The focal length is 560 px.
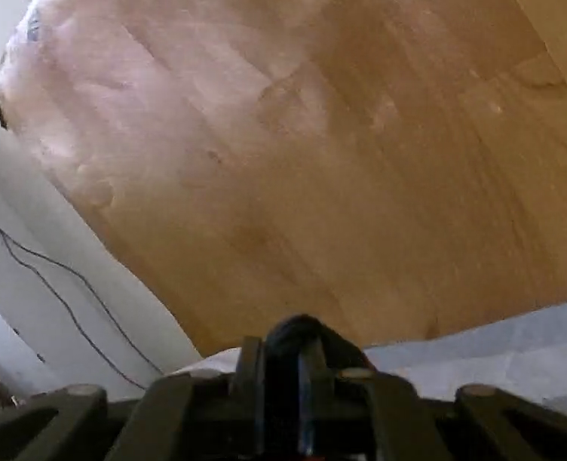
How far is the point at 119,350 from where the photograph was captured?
3.137 ft

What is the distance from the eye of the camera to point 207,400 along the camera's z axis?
3.71 inches

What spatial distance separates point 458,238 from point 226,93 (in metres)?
0.237

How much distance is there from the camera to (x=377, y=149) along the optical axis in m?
0.440

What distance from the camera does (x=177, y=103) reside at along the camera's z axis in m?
0.532

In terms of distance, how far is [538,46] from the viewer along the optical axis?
1.041 feet

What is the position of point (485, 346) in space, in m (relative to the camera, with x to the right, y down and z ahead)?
(0.157, 0.091, 0.412)

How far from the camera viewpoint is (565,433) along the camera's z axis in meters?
0.071

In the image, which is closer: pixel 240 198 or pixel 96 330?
pixel 240 198

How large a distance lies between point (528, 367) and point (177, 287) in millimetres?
500

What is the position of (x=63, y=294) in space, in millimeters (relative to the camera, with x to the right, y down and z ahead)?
(-380, 112, 919)

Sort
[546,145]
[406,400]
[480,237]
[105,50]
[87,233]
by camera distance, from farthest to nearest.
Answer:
[87,233] > [105,50] > [480,237] > [546,145] > [406,400]

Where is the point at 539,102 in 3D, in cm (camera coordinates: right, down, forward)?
(17.0, -8.4, 33.9)

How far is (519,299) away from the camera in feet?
1.447

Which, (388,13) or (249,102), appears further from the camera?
(249,102)

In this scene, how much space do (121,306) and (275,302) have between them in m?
0.360

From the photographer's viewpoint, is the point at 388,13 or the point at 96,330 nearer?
the point at 388,13

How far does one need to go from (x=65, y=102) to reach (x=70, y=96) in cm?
2.0

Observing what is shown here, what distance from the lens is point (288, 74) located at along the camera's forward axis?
1.454 feet

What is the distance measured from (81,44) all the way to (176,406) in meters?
0.556

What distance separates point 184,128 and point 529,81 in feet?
1.107

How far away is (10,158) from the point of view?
791 mm

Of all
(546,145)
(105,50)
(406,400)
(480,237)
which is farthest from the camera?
(105,50)
